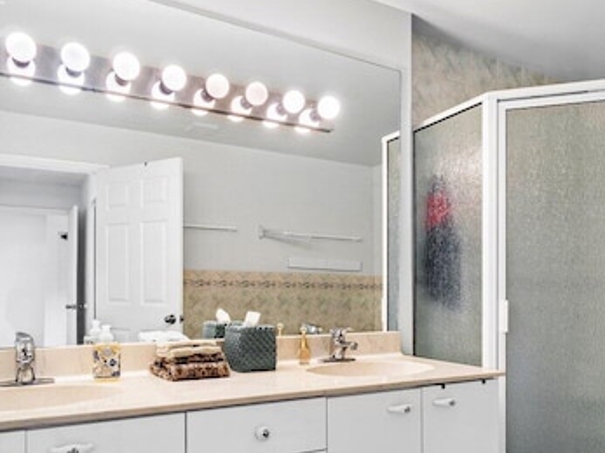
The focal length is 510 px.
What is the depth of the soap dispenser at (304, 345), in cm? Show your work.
Opposite edges: (304, 326), (304, 365)
Actual size: about 15.7 cm
Apparent size = 365 - 326 = 39 px
Distance from the camera = focal length * actual size / apparent size = 510 * 15.7 / 39 = 205.3 cm
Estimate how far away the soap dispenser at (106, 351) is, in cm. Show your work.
Opposite edges: (106, 324), (106, 379)
Actual size: about 17.4 cm
Apparent size = 379 - 324 = 55 px
Distance from the camera = focal length * actual size / apparent size = 510 * 17.4 / 55 = 161.3 cm
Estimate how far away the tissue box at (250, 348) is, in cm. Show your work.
Opposite edges: (222, 347), (277, 347)
Actual size: about 19.1 cm
Apparent size = 277 - 222 = 55 px
Distance from the camera = focal length * actual size / apparent size = 510 * 19.1 / 55 = 177.1 cm
